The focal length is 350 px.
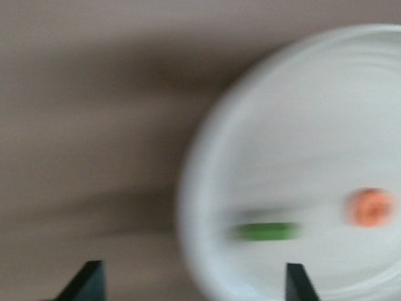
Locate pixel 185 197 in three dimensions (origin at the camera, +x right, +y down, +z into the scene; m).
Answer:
(-0.009, 0.028, 0.214)

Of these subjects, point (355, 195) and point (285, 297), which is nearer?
point (285, 297)

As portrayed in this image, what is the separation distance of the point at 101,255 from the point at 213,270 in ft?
0.238

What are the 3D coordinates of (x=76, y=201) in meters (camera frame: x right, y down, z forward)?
(-0.074, 0.030, 0.213)

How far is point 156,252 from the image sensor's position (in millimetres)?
227

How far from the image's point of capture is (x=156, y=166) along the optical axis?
0.678 feet

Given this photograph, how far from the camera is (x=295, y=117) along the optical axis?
19.6cm

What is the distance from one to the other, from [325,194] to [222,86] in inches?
3.66

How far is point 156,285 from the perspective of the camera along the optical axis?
236 millimetres

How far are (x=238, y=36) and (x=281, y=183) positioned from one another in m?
0.089

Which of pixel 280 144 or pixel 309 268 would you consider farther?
pixel 309 268

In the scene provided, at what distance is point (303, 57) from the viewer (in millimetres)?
175

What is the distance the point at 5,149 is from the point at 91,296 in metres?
0.107

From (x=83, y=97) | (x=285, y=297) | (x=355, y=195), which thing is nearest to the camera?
(x=285, y=297)

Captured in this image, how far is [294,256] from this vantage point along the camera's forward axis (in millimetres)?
226

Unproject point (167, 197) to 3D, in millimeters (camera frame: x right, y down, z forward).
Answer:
(-20, 28, 214)

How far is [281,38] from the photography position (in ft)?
0.607

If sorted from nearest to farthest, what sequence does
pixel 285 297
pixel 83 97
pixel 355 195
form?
pixel 285 297
pixel 83 97
pixel 355 195

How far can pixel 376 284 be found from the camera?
23.2 cm

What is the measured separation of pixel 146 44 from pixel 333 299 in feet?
0.669

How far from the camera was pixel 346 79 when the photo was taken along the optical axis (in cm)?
18.9

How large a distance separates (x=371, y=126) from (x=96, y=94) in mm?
158

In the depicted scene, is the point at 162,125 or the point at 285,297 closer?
the point at 285,297
